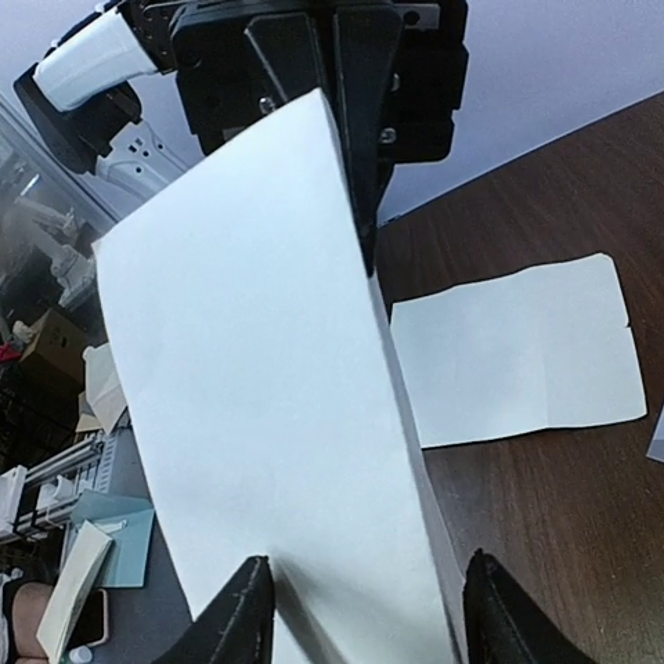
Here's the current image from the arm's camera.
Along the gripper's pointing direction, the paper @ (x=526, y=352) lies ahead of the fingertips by 12.5 inches.
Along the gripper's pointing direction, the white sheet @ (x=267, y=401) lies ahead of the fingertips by 0.7 inches.
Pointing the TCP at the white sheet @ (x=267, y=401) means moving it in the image up.
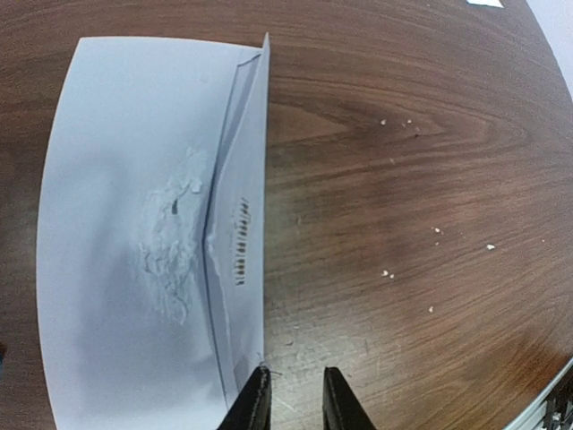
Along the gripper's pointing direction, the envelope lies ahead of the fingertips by 1.7 inches.
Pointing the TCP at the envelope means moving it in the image up.
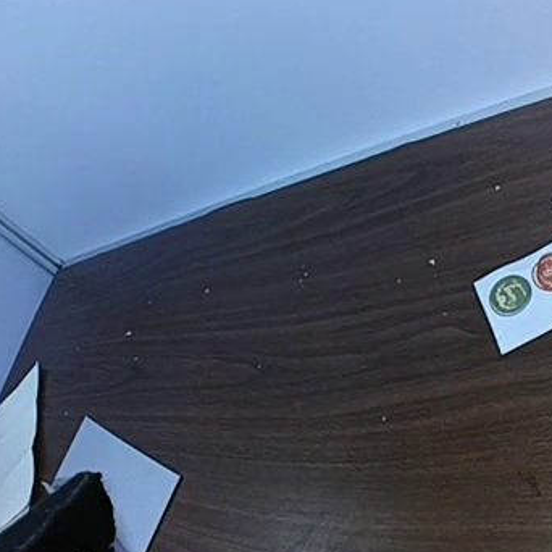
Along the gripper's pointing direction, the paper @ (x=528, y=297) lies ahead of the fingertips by 10.2 inches.
